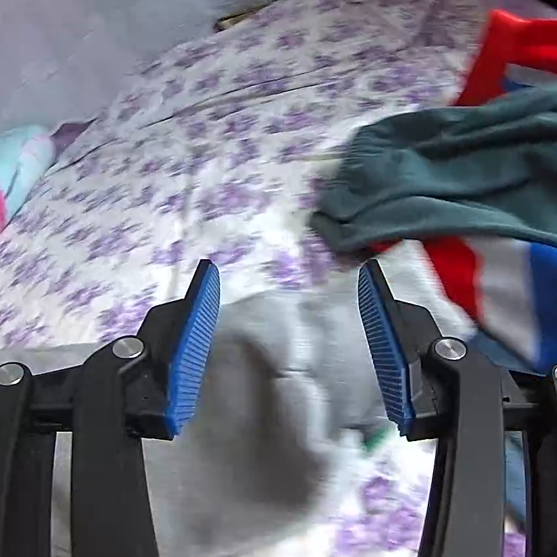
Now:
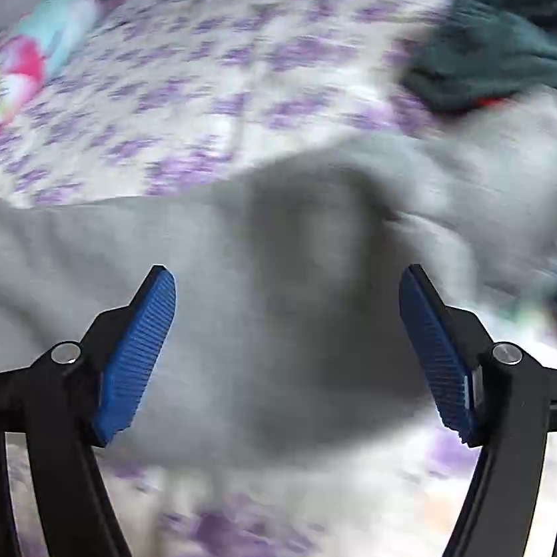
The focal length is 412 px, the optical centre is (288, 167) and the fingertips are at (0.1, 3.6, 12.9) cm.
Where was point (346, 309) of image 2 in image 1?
[252, 440]
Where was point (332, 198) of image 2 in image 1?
[234, 356]
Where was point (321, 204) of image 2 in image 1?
[227, 360]
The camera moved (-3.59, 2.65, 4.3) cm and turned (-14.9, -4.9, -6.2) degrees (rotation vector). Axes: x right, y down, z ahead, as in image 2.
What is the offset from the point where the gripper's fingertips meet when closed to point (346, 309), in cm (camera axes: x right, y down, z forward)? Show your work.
Match in image 1: (252, 440)
Lens distortion: too large to triangulate
Depth by eye ≈ 15.5 cm
Right of the camera ≈ 2.3 cm
Down from the camera ≈ 5.6 cm
Offset = (right, down, depth) − fingertips = (2.3, 5.6, 15.5) − (0.1, 3.6, 12.9) = (2.2, 2.0, 2.6) cm
Would the fingertips close on that exact spot? no
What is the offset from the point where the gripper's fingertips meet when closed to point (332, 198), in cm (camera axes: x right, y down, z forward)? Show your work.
Match in image 1: (234, 356)
Lens distortion: too large to triangulate
Depth by eye ≈ 16.9 cm
Right of the camera = (x − centre x) × depth ÷ focal length = (332 − 288) × 16.9 ÷ 412 = 1.8 cm
Down from the camera = (y − centre y) × depth ÷ focal length = (198 − 167) × 16.9 ÷ 412 = 1.3 cm
Offset = (right, down, depth) − fingertips = (1.8, 1.3, 16.9) − (0.1, 3.6, 12.9) = (1.7, -2.3, 4.0) cm
Would the fingertips close on that exact spot? no
